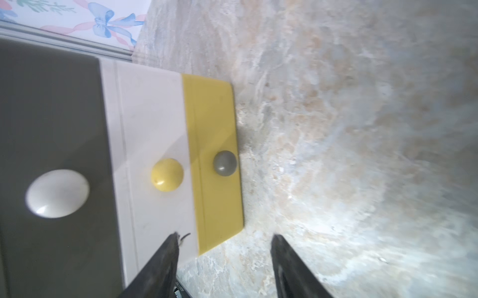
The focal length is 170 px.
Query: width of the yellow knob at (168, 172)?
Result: 2.9 cm.
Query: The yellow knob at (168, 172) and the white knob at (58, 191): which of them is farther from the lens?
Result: The yellow knob.
